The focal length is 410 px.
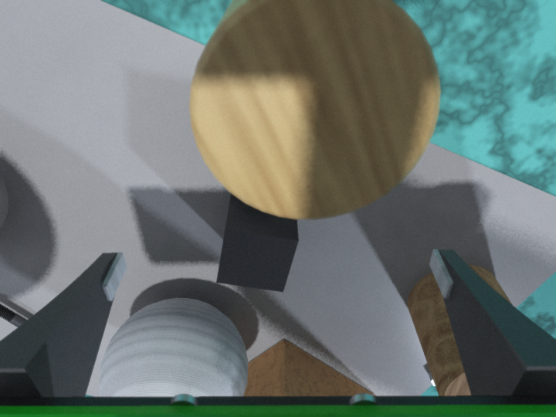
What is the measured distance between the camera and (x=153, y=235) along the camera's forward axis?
17.5 centimetres

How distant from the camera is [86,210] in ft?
0.55

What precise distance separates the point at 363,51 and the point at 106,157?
0.13 m

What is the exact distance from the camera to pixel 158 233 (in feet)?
0.57

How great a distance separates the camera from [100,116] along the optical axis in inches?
5.70

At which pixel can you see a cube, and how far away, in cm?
(256, 248), 14.6 cm

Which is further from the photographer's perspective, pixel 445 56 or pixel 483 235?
pixel 483 235

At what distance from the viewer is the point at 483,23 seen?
12.9 cm

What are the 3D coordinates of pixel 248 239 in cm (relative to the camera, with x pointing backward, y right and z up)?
(-14.3, -1.0, -1.1)

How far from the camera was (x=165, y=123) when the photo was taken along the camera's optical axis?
0.15 m

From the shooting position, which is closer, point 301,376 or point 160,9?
point 160,9

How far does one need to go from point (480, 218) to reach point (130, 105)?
0.473 ft

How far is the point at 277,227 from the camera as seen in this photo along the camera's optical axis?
0.15 m

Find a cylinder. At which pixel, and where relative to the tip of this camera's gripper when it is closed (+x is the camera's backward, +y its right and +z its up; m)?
(313, 103), offset (0.077, 0.005, 0.028)

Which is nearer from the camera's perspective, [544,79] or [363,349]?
[544,79]

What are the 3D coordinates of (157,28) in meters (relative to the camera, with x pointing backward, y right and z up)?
(-0.129, -0.038, 0.056)

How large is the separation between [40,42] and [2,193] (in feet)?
0.21

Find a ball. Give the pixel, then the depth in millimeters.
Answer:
(175, 353), 152 millimeters

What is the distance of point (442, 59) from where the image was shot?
135mm

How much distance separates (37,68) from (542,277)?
0.22 meters
